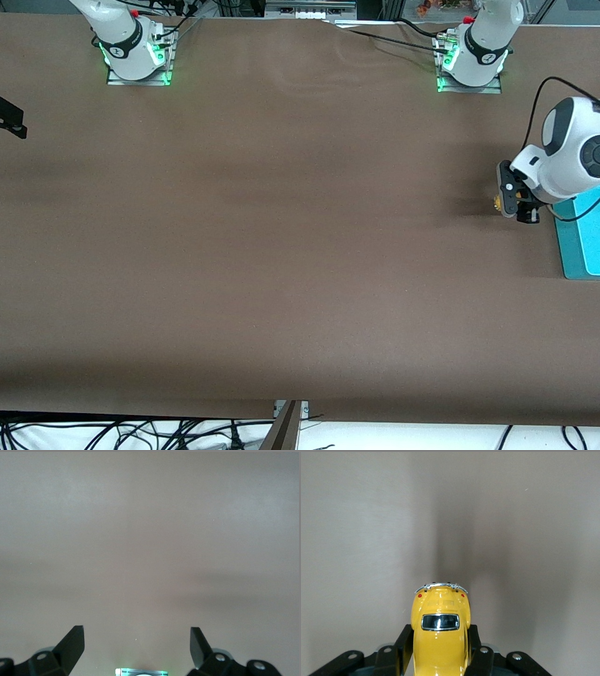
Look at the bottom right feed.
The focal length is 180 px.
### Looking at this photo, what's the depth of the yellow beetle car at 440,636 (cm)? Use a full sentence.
The yellow beetle car at 440,636 sits 11.7 cm from the camera.

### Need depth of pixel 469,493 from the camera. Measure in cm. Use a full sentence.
Pixel 469,493 has a depth from the camera of 22.9 cm.

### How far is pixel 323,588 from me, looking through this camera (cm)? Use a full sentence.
In camera coordinates, pixel 323,588 has a depth of 22.3 cm.

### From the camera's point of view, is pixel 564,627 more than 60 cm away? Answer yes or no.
no

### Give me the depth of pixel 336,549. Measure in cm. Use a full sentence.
Seen from the camera, pixel 336,549 lies at a depth of 21.7 cm.

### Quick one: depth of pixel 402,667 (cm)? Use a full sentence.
From where the picture was taken, pixel 402,667 is about 12.5 cm away.

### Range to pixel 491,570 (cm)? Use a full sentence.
From the lens, pixel 491,570 is about 25.2 cm away.

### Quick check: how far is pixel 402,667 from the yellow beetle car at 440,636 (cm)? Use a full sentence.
From pixel 402,667 to the yellow beetle car at 440,636 it is 3.8 cm.

